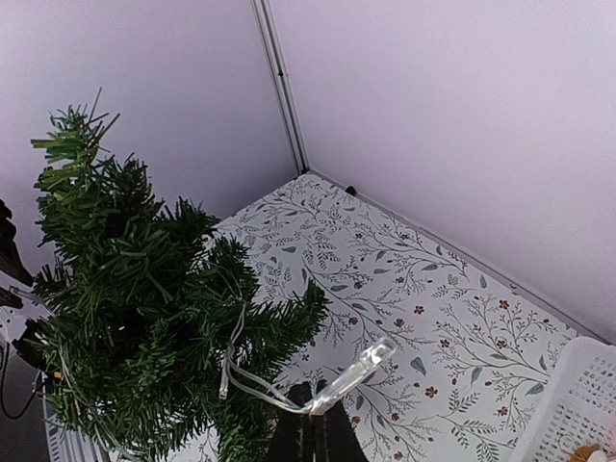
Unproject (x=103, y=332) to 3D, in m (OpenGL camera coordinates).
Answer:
(-0.143, -0.072, -0.189)

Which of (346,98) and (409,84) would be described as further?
(346,98)

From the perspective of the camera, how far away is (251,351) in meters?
0.240

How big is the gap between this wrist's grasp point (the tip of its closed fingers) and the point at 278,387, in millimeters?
403

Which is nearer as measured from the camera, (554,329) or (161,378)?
(161,378)

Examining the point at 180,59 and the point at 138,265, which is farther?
the point at 180,59

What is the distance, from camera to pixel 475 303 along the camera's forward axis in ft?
1.577

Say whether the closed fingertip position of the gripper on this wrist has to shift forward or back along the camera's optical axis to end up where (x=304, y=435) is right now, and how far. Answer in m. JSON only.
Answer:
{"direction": "back", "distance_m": 0.022}

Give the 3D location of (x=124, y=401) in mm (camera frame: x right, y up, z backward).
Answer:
(-114, -106, -161)

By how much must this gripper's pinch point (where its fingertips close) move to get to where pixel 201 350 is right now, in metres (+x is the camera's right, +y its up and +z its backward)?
(-0.067, -0.023, -0.092)

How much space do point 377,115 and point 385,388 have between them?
47.2 cm

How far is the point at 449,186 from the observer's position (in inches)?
21.04

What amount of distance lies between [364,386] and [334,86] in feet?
1.850

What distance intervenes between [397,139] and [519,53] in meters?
0.295

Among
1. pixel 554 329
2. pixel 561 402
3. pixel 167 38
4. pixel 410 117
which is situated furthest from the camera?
pixel 167 38

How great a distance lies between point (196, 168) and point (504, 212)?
671 mm

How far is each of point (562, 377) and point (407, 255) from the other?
1.189ft

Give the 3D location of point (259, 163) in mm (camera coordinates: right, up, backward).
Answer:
(-134, 176, -864)

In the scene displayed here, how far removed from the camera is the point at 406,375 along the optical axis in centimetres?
42.1

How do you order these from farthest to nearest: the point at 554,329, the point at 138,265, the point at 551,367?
the point at 554,329 → the point at 551,367 → the point at 138,265

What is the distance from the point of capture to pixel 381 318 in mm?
506

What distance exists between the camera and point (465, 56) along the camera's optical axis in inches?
14.63

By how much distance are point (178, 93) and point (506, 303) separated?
2.534 ft

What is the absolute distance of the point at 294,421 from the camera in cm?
7.1

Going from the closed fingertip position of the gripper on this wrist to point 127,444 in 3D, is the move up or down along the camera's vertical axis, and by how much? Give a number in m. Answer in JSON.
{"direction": "down", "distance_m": 0.090}

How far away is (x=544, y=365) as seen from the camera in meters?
0.367

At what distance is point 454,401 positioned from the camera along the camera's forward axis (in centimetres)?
37.3
